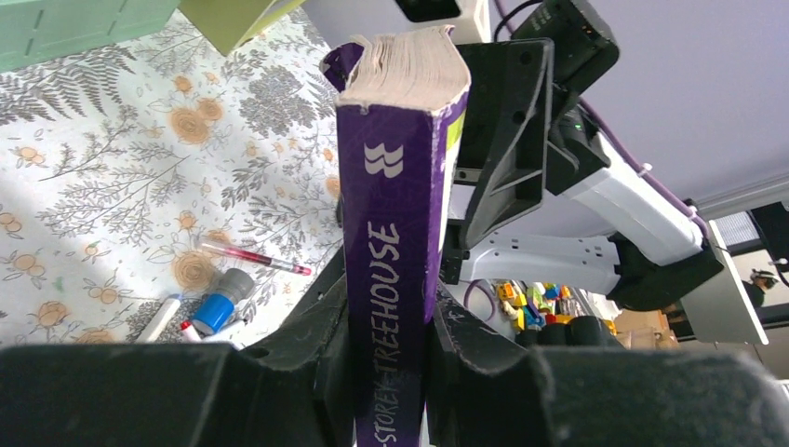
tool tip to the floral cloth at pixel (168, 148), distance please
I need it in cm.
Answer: It measures 38.3 centimetres.
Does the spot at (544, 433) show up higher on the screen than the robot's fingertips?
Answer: No.
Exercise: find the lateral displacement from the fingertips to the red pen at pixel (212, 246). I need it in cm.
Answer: Looks like 19.3 centimetres left.
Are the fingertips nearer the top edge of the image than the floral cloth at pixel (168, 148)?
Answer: No.
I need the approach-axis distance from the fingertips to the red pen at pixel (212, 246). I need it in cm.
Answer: I'd say 17.5 centimetres.
